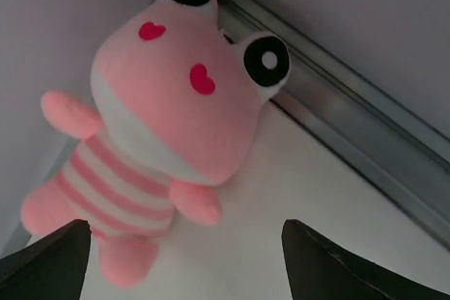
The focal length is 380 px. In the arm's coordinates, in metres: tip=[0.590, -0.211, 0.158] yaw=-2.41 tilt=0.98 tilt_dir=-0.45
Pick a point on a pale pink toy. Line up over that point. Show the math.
Pale pink toy: at (181, 93)
Going straight down, the gripper lands at: (279, 206)
Error right in the image: about -0.028 m
Error up in the image: about 0.064 m
Image right, in the arm's axes = (cos(yaw), sin(yaw)) = (cos(-2.41), sin(-2.41)) = (-0.744, -0.668)
Image up, in the arm's axes = (-sin(yaw), cos(yaw)) = (0.668, -0.744)
Move = error right * image right + error up * image up = -0.028 * (-0.744, -0.668) + 0.064 * (0.668, -0.744) = (0.064, -0.029) m
Goal = tip + move = (0.590, -0.211) + (0.064, -0.029) = (0.654, -0.240) m
Length of the move = sqrt(0.064^2 + (-0.029)^2) = 0.070 m
Already lined up (within 0.02 m)? 0.070 >= 0.02, so no
